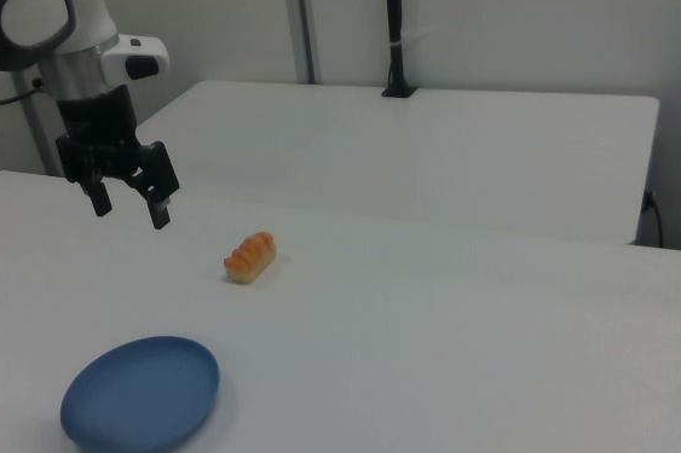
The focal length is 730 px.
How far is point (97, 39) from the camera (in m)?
0.718
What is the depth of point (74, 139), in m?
0.777
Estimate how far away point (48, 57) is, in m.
0.714
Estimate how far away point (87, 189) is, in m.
0.858
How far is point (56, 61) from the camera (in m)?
0.714
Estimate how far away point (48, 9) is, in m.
0.647
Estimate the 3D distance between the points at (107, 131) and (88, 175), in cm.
8.8
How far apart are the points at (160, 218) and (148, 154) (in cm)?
8.6
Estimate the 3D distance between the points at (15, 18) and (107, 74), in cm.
12.2
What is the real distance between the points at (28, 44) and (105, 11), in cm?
11.8
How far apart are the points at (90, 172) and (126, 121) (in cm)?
8.8
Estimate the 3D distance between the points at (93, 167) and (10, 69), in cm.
18.3
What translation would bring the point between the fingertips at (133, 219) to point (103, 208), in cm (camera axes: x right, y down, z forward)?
-4.0, -1.4, 1.6
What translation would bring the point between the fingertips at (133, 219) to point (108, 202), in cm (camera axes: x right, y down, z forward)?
-3.5, -2.1, 2.1
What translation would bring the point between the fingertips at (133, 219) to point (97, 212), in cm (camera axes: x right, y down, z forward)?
-4.5, -0.9, 1.0
